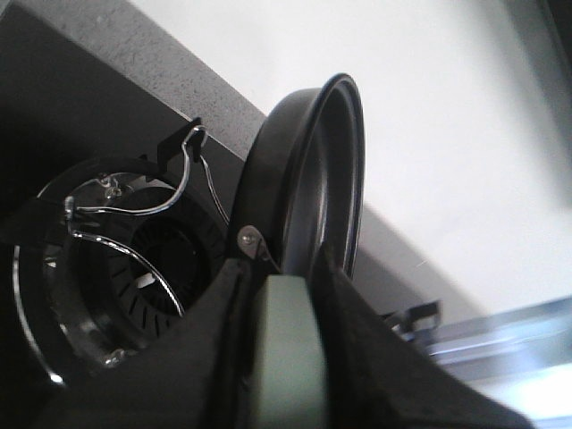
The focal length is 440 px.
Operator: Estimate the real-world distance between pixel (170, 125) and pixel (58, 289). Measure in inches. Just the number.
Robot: 7.5
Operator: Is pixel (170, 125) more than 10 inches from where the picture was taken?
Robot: yes
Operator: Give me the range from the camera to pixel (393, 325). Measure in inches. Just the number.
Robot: 23.3
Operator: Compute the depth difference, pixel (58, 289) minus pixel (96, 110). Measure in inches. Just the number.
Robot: -3.6
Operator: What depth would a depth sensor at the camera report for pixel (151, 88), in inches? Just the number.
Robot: 15.9
